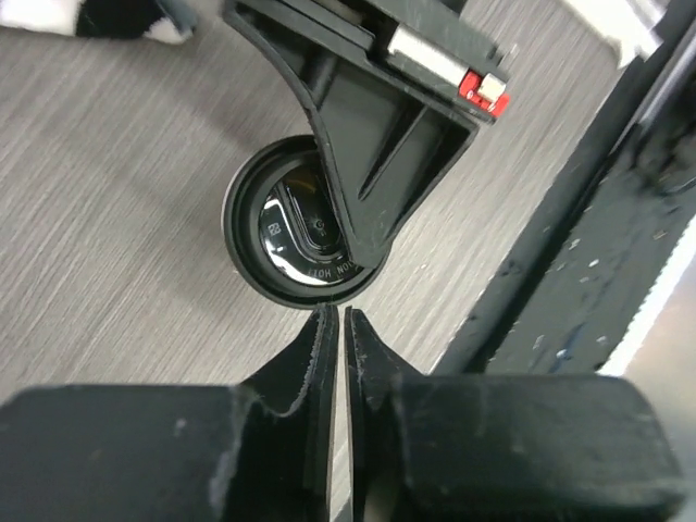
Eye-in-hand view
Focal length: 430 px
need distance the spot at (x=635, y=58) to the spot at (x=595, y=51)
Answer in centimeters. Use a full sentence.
The vector from the spot at (x=635, y=58) to the spot at (x=595, y=51) has a length of 5 cm.

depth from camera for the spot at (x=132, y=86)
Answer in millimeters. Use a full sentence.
Along the camera's viewing axis, the spot at (x=132, y=86) is 276 mm out.

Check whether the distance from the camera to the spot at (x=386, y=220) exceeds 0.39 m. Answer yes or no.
No.

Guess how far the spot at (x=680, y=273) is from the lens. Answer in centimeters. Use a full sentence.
The camera sees the spot at (x=680, y=273) at a depth of 41 cm.

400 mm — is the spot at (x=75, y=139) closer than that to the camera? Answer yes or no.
Yes.

